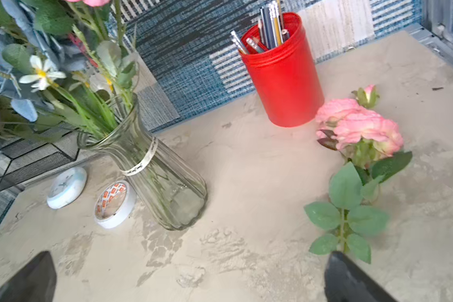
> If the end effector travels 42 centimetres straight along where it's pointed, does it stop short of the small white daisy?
no
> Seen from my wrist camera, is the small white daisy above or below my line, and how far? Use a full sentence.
From the hand camera's perspective, the small white daisy is offset from the gripper centerline by 0.7 centimetres up.
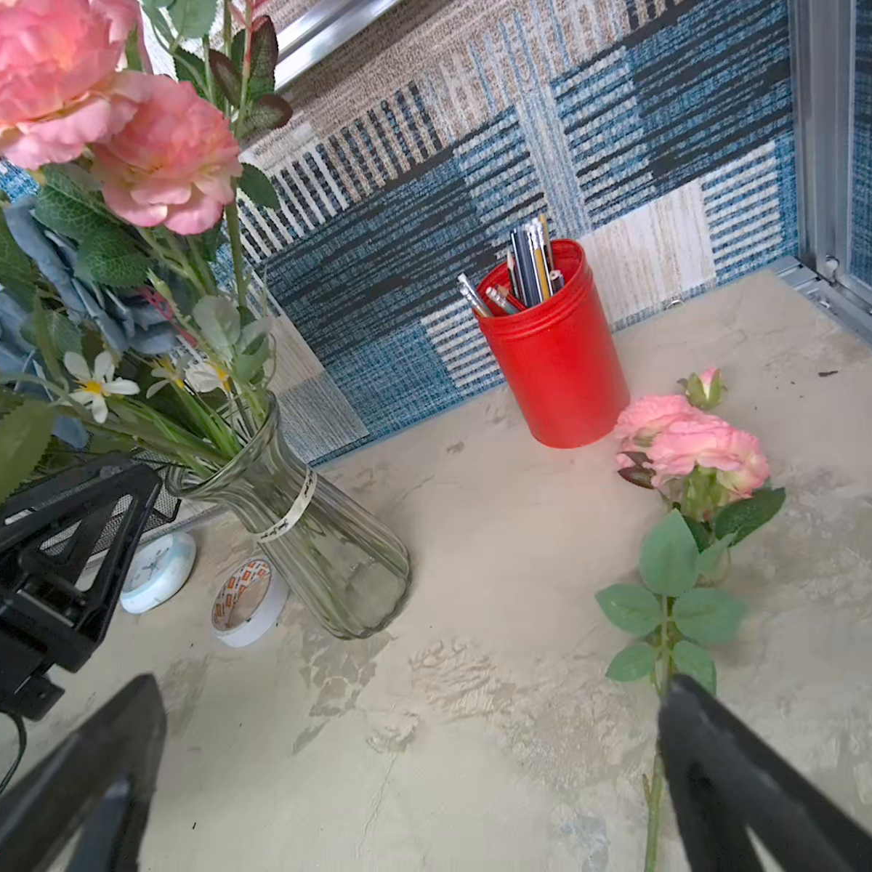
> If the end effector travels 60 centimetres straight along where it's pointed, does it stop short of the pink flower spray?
no
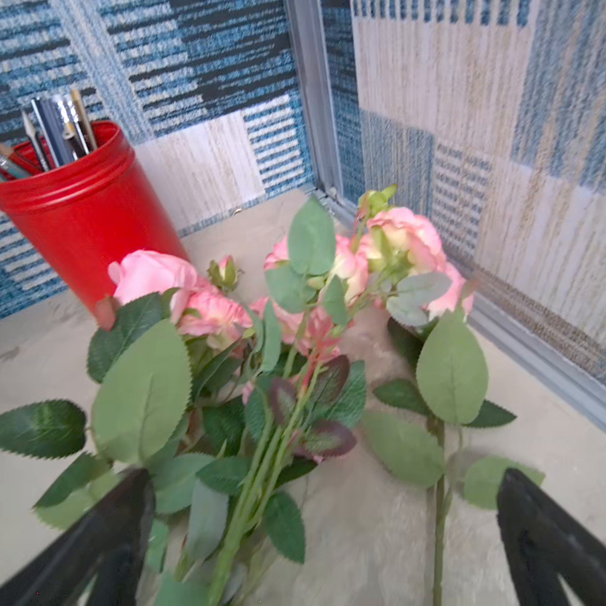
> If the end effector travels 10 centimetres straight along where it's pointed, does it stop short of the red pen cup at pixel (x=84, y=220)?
yes
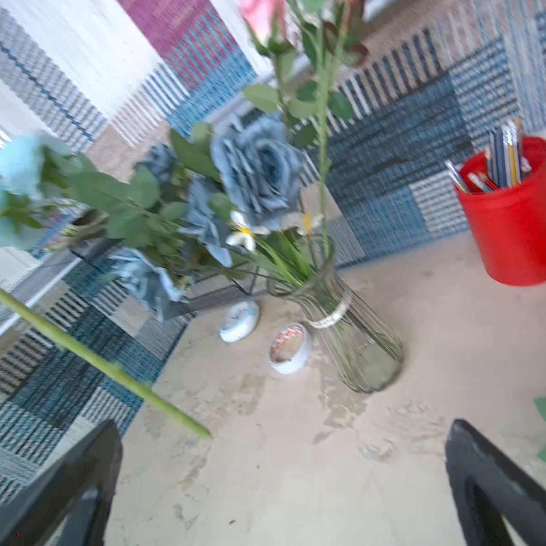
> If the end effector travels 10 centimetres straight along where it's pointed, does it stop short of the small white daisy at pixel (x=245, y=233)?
yes
